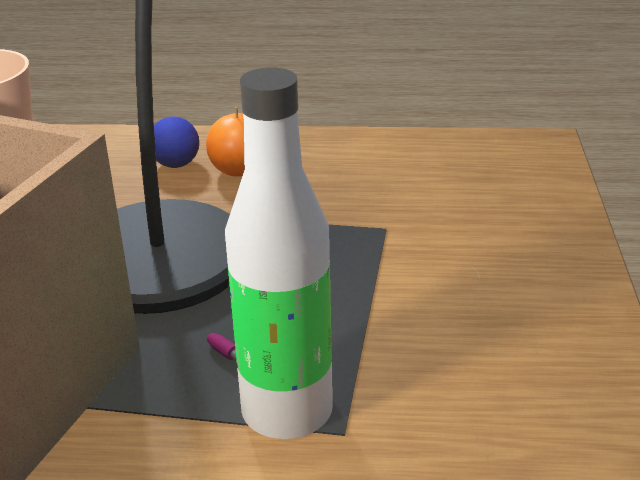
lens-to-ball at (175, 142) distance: 86.6 centimeters
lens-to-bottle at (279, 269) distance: 52.1 centimeters
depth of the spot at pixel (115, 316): 63.1 centimeters
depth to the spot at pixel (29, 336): 54.5 centimeters
